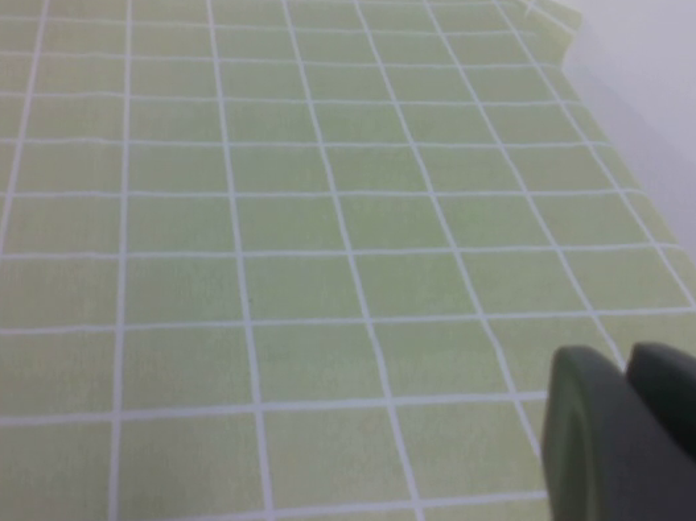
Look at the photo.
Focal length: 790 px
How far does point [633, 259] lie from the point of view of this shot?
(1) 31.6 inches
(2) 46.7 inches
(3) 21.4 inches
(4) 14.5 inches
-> (4)
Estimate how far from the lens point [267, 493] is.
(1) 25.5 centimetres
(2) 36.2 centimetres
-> (1)
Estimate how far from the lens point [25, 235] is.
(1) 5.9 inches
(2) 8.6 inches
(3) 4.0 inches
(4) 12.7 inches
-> (4)
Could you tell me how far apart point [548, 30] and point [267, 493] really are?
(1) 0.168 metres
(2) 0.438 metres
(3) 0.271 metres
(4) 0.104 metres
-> (2)
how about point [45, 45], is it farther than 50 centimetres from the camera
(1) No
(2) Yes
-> (1)
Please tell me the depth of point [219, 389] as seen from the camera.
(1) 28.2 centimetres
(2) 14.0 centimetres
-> (1)
